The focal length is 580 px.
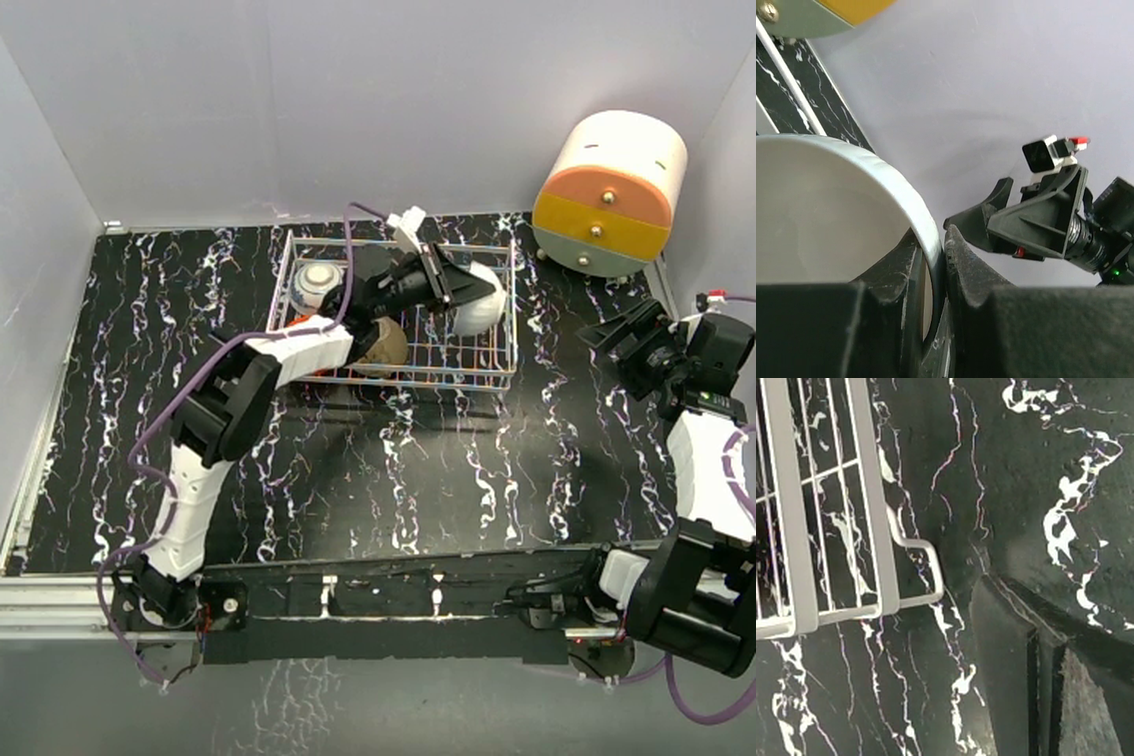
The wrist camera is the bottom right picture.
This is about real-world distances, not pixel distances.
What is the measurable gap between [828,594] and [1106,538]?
204 millimetres

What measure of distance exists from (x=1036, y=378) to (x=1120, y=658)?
22.3 centimetres

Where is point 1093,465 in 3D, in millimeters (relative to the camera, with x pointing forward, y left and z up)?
(274, -68, 47)

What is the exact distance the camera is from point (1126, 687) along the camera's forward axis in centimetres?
7.7

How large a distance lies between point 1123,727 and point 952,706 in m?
0.28

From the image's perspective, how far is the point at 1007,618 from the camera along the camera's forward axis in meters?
0.12

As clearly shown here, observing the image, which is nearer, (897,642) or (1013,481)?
(1013,481)

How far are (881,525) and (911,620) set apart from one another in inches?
3.26

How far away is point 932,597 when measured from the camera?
1.086 ft

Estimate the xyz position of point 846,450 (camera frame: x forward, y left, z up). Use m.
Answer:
(0.382, 0.067, 0.079)

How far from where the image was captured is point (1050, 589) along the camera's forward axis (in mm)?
296

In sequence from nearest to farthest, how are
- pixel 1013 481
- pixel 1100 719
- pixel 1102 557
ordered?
pixel 1100 719
pixel 1102 557
pixel 1013 481

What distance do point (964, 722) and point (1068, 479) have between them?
150mm

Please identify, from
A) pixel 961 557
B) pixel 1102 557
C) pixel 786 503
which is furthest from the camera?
pixel 961 557

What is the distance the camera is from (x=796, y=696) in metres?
0.45

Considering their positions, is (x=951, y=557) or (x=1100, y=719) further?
(x=951, y=557)

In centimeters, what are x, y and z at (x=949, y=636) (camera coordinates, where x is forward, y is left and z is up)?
(34.1, -0.2, -4.0)

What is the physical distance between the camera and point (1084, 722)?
86 mm

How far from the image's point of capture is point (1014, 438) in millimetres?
299

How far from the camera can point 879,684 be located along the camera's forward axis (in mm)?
383

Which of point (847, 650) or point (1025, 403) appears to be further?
point (847, 650)

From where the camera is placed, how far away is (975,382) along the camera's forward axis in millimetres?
311

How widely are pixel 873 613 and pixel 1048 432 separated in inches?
4.92
